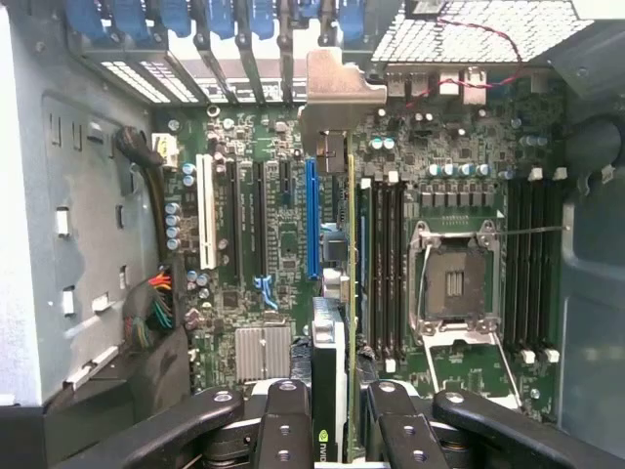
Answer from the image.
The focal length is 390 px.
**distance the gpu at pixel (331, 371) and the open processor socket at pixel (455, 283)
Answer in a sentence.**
It comes to 22.3cm.

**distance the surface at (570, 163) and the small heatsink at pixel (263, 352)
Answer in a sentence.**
It comes to 28.9cm.

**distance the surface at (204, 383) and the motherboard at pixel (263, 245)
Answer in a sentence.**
It comes to 12.5cm.

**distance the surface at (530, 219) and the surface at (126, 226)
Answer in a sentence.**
It comes to 30.8cm.

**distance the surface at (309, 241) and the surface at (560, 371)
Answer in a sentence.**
It comes to 24.0cm.

